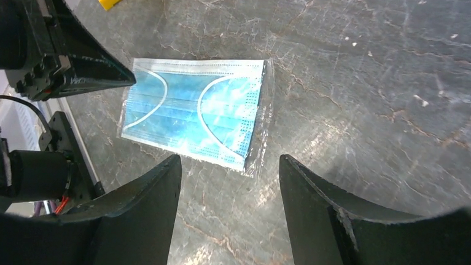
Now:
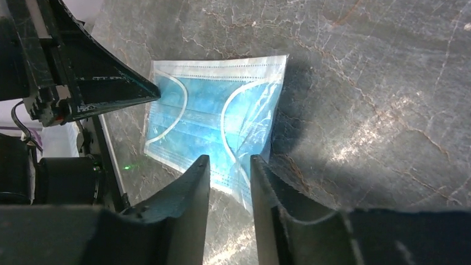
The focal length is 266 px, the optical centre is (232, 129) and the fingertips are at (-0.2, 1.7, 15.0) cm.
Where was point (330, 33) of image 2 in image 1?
[274, 41]
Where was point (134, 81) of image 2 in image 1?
[114, 66]
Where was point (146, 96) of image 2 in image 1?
[125, 80]
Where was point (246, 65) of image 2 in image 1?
[217, 63]
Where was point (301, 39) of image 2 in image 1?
[255, 45]
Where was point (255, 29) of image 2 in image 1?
[223, 38]
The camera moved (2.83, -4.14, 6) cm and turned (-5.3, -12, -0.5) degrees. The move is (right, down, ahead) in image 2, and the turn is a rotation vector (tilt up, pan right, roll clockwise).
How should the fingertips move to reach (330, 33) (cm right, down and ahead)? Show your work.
Match in image 1: (274, 41)
Lens distortion: small
Without the rotation = (274, 41) rotated by (5.3, 12, 0.5) degrees = (338, 7)
Disparity in y = 7 − 33 = -26 px
Pixels from centre = 7 − 129 = -122 px
Depth = (focal length × move down − pixels from centre × move ahead) / disparity = (266 × (-4.14) − (-122) × 6) / (-26) = (-1101.24 − (-732)) / (-26) = -369.24 / (-26) = 14.2 cm
Right of the camera = (x − centre x) × depth / focal length = (330 − 232) × 14.2 / 266 = 5.2 cm
Down from the camera = (y − centre y) × depth / focal length = (33 − 129) × 14.2 / 266 = -5.1 cm
Offset = (right, down, depth) − fingertips = (5.2, -5.1, 14.2) − (-0.2, 1.7, 15.0) = (5.4, -6.8, -0.8) cm
Would the fingertips close on that exact spot? no
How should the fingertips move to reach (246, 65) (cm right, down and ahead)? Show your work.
Match in image 1: (217, 63)
Lens distortion: small
Without the rotation = (217, 63) rotated by (5.3, 12, 0.5) degrees = (274, 35)
Disparity in y = 35 − 65 = -30 px
Pixels from centre = 35 − 129 = -94 px
Depth = (focal length × move down − pixels from centre × move ahead) / disparity = (266 × (-4.14) − (-94) × 6) / (-30) = (-1101.24 − (-564)) / (-30) = -537.24 / (-30) = 17.9 cm
Right of the camera = (x − centre x) × depth / focal length = (246 − 232) × 17.9 / 266 = 0.9 cm
Down from the camera = (y − centre y) × depth / focal length = (65 − 129) × 17.9 / 266 = -4.3 cm
Offset = (right, down, depth) − fingertips = (0.9, -4.3, 17.9) − (-0.2, 1.7, 15.0) = (1.1, -6.0, 2.9) cm
Would the fingertips close on that exact spot? no
